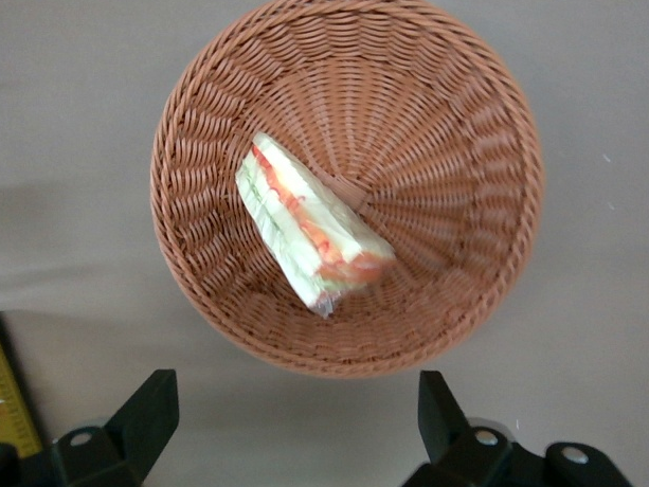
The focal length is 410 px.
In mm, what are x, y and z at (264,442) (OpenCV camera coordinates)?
(-64, 210, 433)

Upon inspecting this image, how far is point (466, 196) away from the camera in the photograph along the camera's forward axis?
0.342 m

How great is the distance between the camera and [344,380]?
0.410m

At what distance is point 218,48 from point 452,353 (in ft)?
1.095

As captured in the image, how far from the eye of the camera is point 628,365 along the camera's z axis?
0.398 metres

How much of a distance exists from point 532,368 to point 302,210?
29.6 centimetres

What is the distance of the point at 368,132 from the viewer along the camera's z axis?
332 millimetres

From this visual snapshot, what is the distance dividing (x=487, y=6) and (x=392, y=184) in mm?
156

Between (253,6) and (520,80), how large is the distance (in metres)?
0.223

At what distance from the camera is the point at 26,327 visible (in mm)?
404

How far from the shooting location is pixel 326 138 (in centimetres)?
33.5

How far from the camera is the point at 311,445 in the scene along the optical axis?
43.3cm

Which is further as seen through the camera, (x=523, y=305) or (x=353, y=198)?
(x=523, y=305)

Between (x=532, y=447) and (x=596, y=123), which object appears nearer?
(x=596, y=123)

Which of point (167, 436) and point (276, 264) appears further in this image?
point (276, 264)

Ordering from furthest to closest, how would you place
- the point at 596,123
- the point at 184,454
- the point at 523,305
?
the point at 184,454 > the point at 523,305 > the point at 596,123

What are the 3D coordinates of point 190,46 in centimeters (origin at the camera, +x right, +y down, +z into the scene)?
(-10.8, -15.9, 33.2)

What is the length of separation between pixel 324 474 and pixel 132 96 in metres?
0.418

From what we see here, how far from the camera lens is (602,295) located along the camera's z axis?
37.9 centimetres

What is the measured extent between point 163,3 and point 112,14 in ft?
0.138

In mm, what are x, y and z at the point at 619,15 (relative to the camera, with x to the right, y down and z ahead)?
(231, -178, 317)

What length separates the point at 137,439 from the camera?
0.118m

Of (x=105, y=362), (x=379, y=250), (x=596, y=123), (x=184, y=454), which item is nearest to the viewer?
(x=379, y=250)
